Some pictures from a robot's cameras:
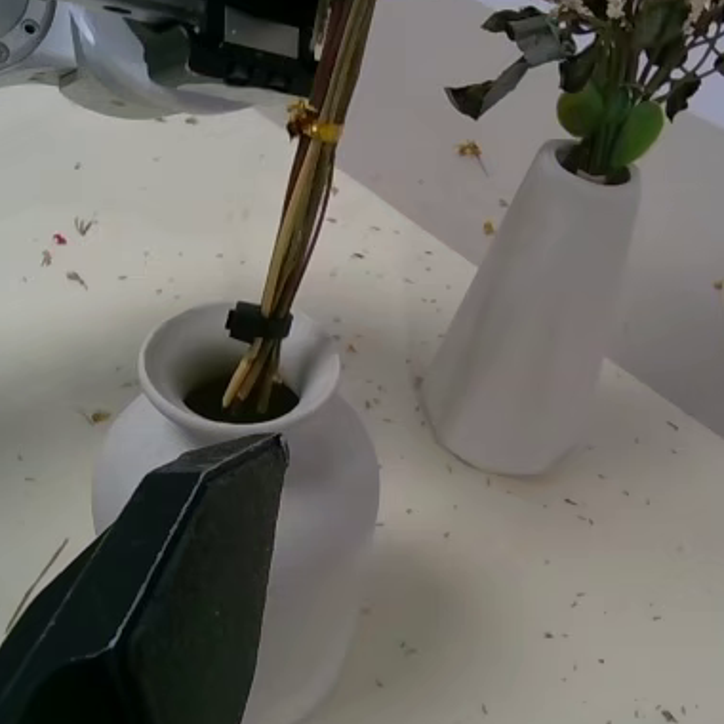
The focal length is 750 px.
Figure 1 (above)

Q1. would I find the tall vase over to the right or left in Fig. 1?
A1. right

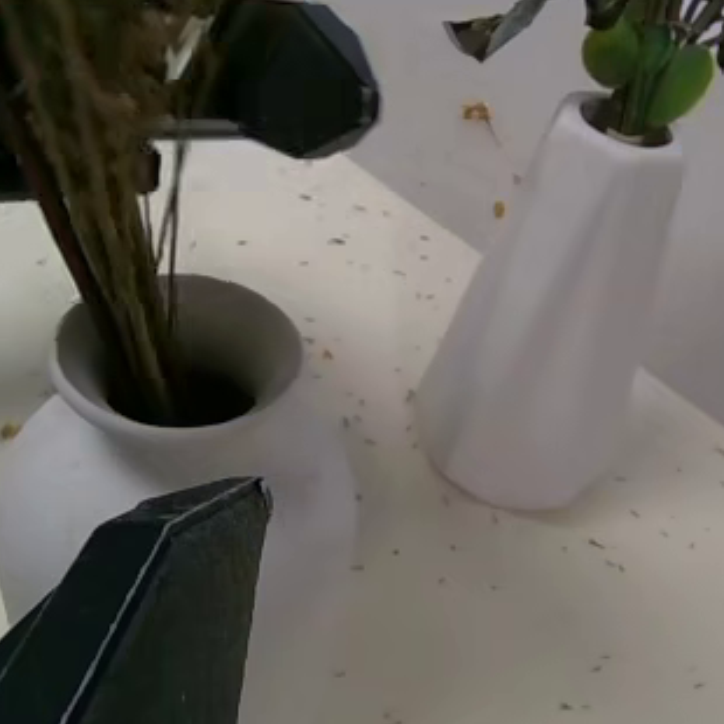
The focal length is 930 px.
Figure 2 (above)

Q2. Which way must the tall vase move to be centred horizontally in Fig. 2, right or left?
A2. left

